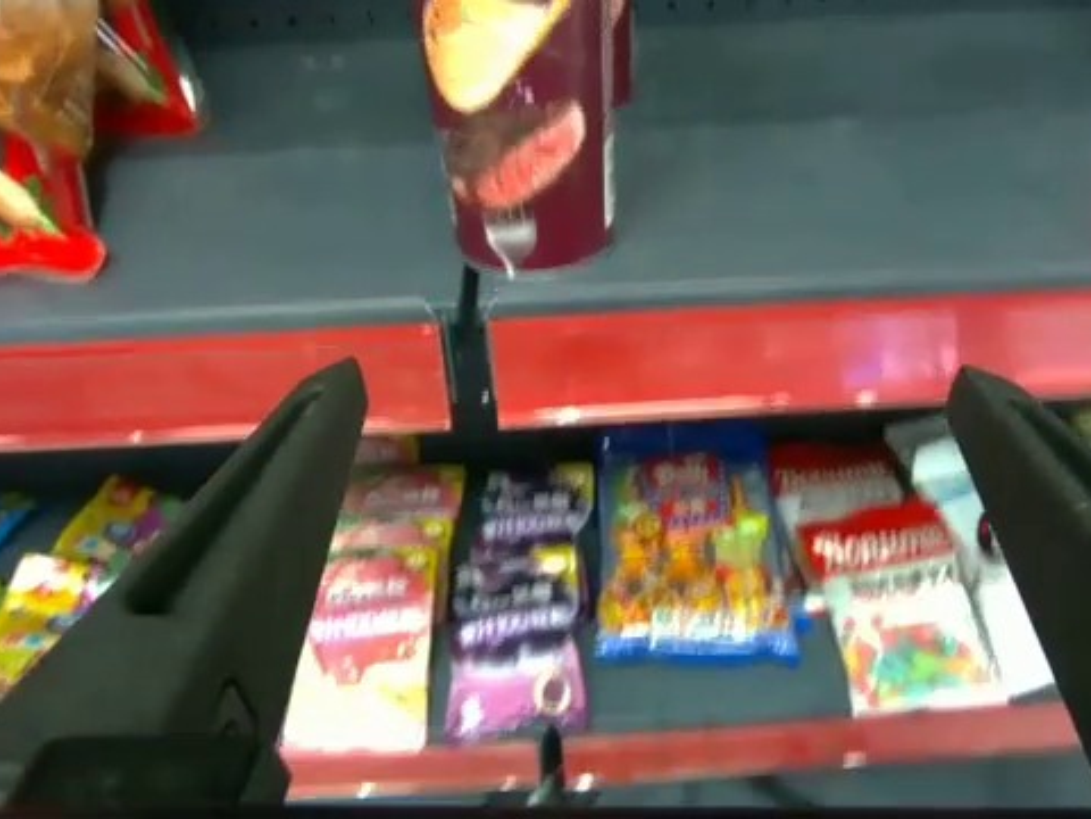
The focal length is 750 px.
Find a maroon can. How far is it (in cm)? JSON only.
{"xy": [519, 53], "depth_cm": 22.7}
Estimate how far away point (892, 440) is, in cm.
72.7
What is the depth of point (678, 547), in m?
0.644
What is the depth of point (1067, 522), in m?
0.092
